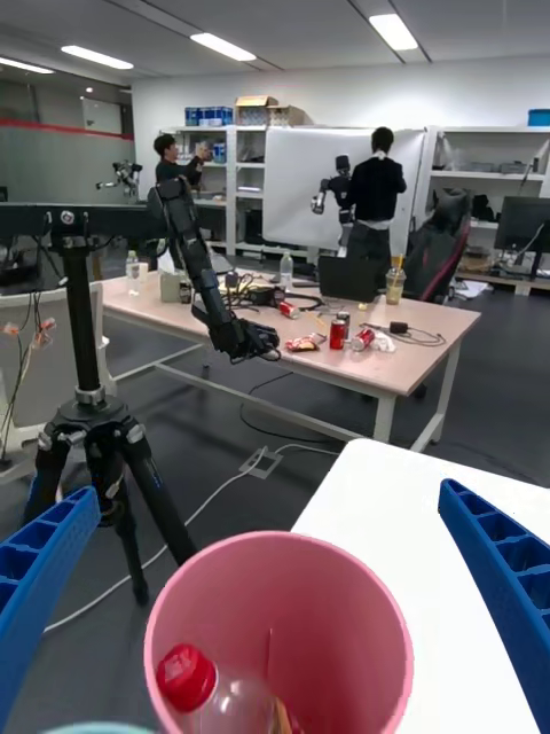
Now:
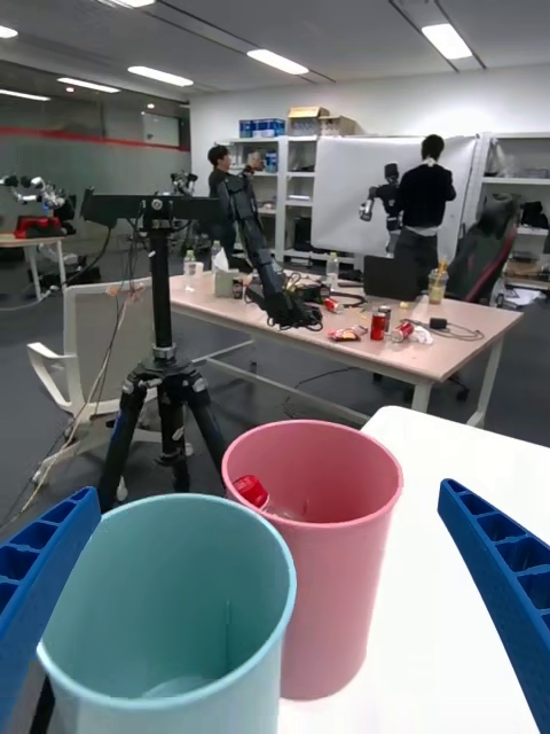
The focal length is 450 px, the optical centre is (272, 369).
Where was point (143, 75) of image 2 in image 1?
[79, 56]
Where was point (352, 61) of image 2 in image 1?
[299, 49]
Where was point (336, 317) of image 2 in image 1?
[292, 322]
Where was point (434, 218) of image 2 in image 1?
[386, 212]
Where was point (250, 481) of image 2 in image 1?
[188, 659]
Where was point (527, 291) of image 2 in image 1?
[476, 284]
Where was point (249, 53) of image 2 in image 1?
[193, 37]
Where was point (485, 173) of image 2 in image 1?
[433, 167]
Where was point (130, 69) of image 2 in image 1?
[64, 49]
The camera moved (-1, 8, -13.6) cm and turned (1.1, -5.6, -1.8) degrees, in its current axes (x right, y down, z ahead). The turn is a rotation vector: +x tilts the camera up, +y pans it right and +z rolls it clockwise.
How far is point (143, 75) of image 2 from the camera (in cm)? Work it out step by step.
In image 1: (79, 56)
Lens distortion: small
Without the rotation = (79, 56) rotated by (-1.1, 5.6, 1.8) degrees = (140, 74)
Shift in x = 140 - 143 = -3 px, too small to triangulate
Depth by eye ≈ 693.5 cm
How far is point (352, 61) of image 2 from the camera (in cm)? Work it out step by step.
In image 1: (299, 49)
Lens distortion: small
Without the rotation = (299, 49) rotated by (-1.1, 5.6, 1.8) degrees = (353, 60)
Shift in x = 353 - 352 = 1 px, too small to triangulate
Depth by eye ≈ 579.9 cm
